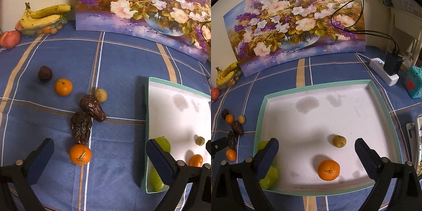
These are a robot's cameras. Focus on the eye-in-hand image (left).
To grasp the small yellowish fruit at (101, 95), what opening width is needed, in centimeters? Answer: ~2.1 centimeters
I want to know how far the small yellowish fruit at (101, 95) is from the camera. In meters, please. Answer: ~0.204 meters
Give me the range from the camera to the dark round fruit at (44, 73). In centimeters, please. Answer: ~21.3 centimeters
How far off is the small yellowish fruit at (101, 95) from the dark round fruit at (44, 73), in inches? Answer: ~5.2 inches
